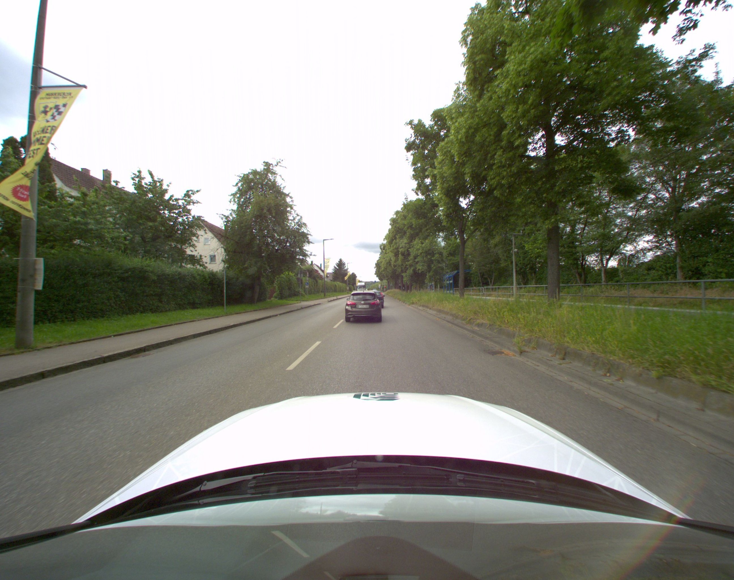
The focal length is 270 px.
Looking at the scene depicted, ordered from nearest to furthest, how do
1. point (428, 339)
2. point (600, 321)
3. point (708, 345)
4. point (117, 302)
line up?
point (708, 345)
point (600, 321)
point (428, 339)
point (117, 302)

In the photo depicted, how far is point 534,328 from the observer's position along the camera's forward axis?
6.72 metres

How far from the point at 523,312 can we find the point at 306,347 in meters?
5.95

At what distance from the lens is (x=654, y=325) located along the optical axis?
4.47 metres

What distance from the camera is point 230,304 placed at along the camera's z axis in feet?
79.4

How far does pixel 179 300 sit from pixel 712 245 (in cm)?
3420

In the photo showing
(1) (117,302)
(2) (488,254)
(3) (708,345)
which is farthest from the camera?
(2) (488,254)

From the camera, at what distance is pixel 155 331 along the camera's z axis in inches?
419

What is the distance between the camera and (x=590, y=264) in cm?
2674

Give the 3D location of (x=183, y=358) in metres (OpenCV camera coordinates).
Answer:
(-4.59, 1.69, 6.69)

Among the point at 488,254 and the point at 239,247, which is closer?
the point at 239,247

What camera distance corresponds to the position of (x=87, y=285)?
1206cm

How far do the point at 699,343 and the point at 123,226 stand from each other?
2426 centimetres

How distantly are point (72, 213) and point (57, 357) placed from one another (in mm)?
8593

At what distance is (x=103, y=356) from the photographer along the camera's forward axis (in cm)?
677

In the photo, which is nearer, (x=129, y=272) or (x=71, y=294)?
(x=71, y=294)

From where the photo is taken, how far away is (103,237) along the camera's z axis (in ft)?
38.7

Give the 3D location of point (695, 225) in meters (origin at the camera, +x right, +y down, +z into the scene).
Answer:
(20.59, -3.94, 17.48)

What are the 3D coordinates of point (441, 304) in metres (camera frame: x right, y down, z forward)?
(4.08, 0.91, 16.23)

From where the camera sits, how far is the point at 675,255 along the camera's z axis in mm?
19074

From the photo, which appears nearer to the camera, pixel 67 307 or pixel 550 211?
pixel 550 211

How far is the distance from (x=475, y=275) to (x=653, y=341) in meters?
55.1

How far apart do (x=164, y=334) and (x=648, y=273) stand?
30.9m
